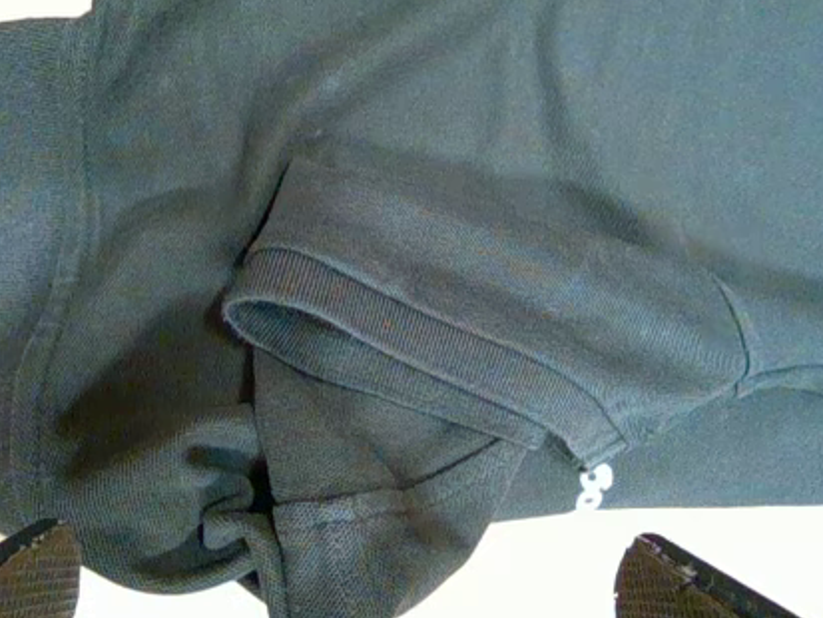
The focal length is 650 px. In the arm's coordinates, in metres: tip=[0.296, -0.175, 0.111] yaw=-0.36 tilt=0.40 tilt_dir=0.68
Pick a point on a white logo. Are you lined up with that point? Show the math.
White logo: pixel (596, 479)
Spot straight below the gripper: (277, 398)
Error right in the image ≈ 0.115 m
Error up in the image ≈ -0.036 m
Image right, in the arm's axes = (cos(yaw), sin(yaw)) = (cos(-0.36), sin(-0.36)) = (0.936, -0.352)
Image up, in the arm's axes = (-sin(yaw), cos(yaw)) = (0.352, 0.936)
Move = error right × image right + error up × image up = 0.115 × (0.936, -0.352) + (-0.036) × (0.352, 0.936) = (0.095, -0.074) m
New position = tip + move = (0.296, -0.175) + (0.095, -0.074) = (0.391, -0.249) m
Length of the move = √(0.095² + (-0.074)²) = 0.120 m
Lined up (within 0.02 m)? 0.120 ≥ 0.02, so no
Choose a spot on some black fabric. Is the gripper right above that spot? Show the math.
Black fabric: pixel (180, 180)
Spot straight below the gripper: (277, 398)
Error right in the image ≈ -0.028 m
Error up in the image ≈ 0.066 m
Image right, in the arm's axes = (cos(yaw), sin(yaw)) = (cos(-0.36), sin(-0.36)) = (0.936, -0.352)
Image up, in the arm's axes = (-sin(yaw), cos(yaw)) = (0.352, 0.936)
Move = error right × image right + error up × image up = -0.028 × (0.936, -0.352) + 0.066 × (0.352, 0.936) = (-0.003, 0.072) m
New position = tip + move = (0.296, -0.175) + (-0.003, 0.072) = (0.293, -0.103) m
Length of the move = √((-0.003)² + 0.072²) = 0.072 m
Lined up (within 0.02 m)? 0.072 ≥ 0.02, so no
